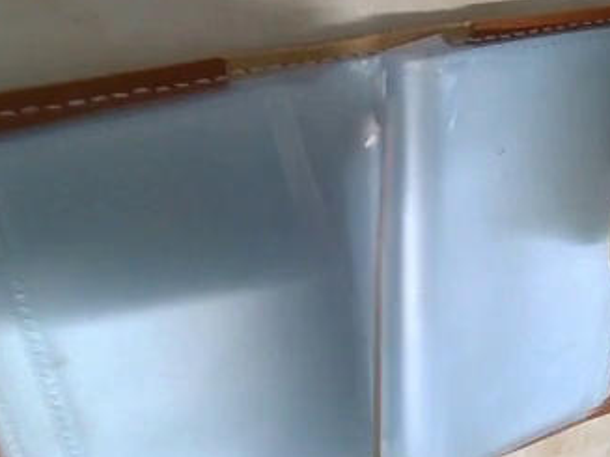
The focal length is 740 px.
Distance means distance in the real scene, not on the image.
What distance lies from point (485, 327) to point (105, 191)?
0.265 ft

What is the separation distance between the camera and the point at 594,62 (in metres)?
0.132

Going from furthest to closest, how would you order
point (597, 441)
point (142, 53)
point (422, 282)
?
point (597, 441)
point (422, 282)
point (142, 53)

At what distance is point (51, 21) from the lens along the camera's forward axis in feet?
0.344

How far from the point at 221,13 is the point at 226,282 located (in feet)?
0.141

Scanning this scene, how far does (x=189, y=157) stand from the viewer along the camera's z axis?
0.115 m

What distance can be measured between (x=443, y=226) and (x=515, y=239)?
1.8 cm

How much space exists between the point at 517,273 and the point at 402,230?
0.100 ft

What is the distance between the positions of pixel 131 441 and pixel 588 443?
126 millimetres

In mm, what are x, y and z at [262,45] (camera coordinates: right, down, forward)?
(-6, -29, 116)

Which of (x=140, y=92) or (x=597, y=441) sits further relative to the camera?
(x=597, y=441)

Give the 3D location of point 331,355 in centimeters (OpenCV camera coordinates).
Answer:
(0.5, 2.4, 13.9)

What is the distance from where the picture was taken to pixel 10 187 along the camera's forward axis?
0.108 m

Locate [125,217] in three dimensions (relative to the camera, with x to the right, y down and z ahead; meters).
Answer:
(-0.027, -0.002, 0.115)

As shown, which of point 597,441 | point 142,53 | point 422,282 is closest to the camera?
point 142,53

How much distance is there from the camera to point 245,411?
13.7cm

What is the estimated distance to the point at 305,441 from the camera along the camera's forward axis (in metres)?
0.146

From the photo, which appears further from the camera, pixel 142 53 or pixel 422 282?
pixel 422 282

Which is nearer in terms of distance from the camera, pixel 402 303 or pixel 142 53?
pixel 142 53

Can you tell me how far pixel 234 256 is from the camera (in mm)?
123

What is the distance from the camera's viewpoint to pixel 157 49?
11.1 centimetres

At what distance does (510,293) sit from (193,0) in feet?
0.275

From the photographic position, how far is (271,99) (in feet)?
0.378
